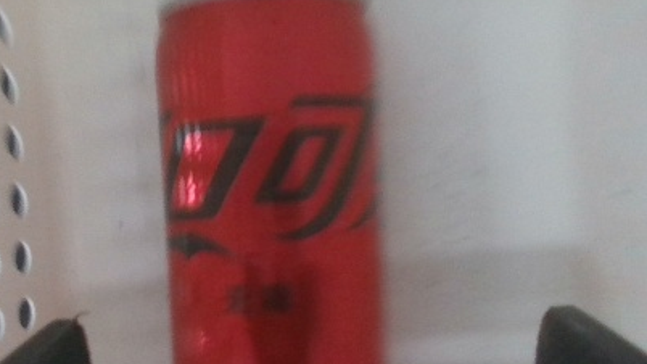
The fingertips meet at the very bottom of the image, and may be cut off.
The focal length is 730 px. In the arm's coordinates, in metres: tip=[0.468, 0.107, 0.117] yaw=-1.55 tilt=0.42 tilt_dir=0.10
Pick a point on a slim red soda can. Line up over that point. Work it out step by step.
Slim red soda can: at (264, 216)
Going straight down, the gripper lands at: (320, 314)
Error right in the picture ≈ -0.013 m
Error up in the picture ≈ 0.023 m
Picture right, in the arm's axes = (cos(yaw), sin(yaw)) = (cos(-1.55), sin(-1.55)) = (0.021, -1.000)
Picture up, in the arm's axes = (-sin(yaw), cos(yaw)) = (1.000, 0.021)
Move = error right · picture right + error up · picture up = -0.013 · (0.021, -1.000) + 0.023 · (1.000, 0.021) = (0.023, 0.013) m
Goal = tip + move = (0.468, 0.107) + (0.023, 0.013) = (0.491, 0.120) m
Length of the move = √(0.023² + 0.013²) = 0.026 m
Already lined up (within 0.02 m)? 0.026 ≥ 0.02, so no
